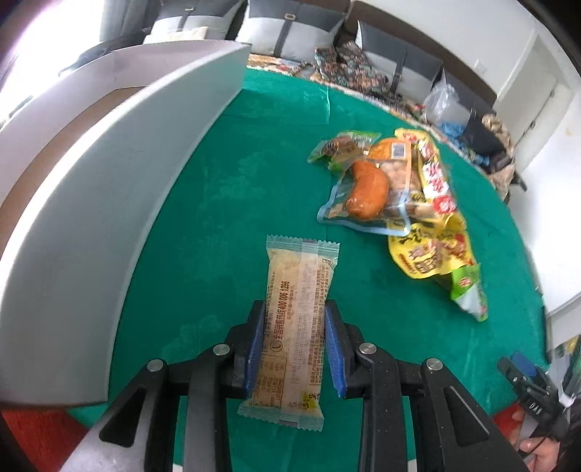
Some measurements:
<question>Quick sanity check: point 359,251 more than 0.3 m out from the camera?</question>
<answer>No.</answer>
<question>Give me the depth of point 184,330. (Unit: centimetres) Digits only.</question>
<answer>12.6</answer>
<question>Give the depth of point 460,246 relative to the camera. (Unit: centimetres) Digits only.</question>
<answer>21.3</answer>
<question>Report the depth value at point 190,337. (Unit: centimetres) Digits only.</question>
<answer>12.5</answer>
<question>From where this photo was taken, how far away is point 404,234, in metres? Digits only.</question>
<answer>0.182</answer>
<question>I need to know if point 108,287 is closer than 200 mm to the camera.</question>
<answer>Yes.</answer>
